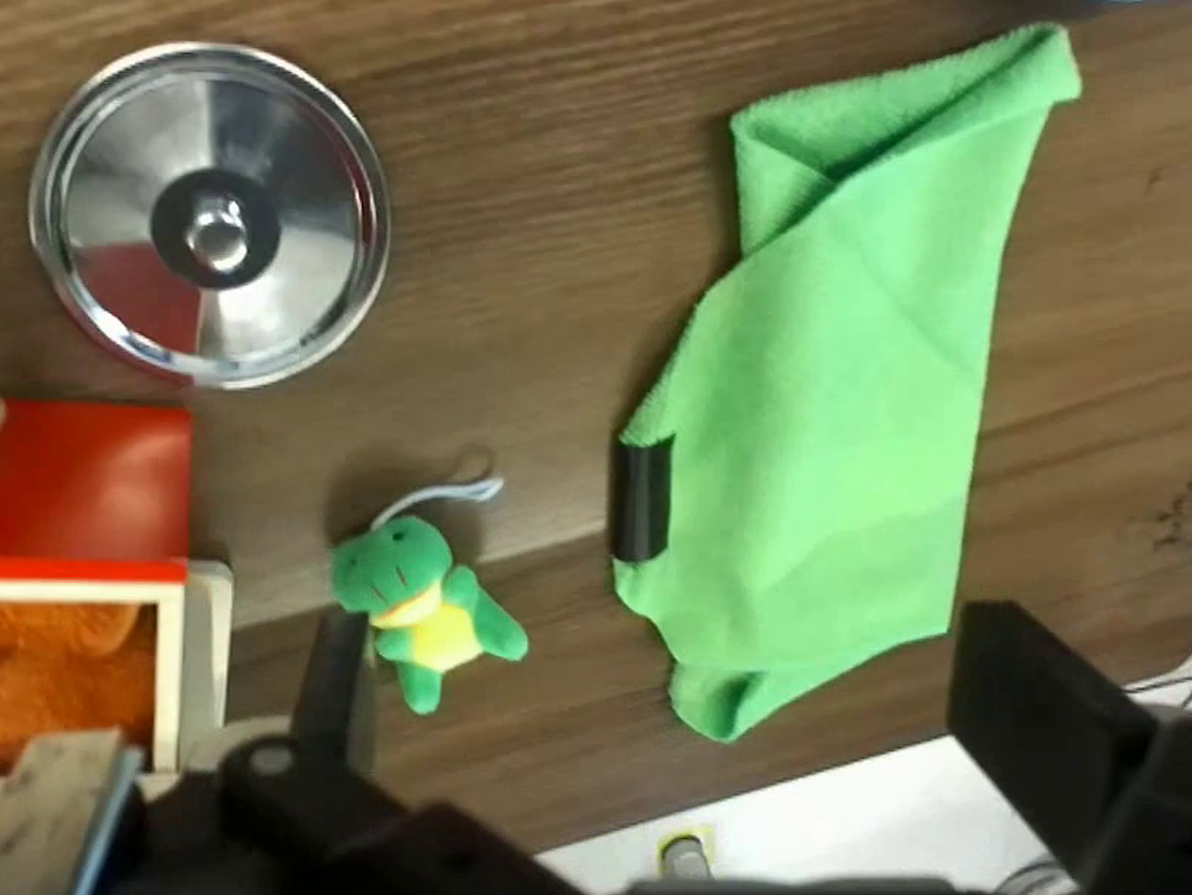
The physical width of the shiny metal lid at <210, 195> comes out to 9 centimeters.
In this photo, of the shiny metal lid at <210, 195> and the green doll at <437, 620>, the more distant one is the green doll.
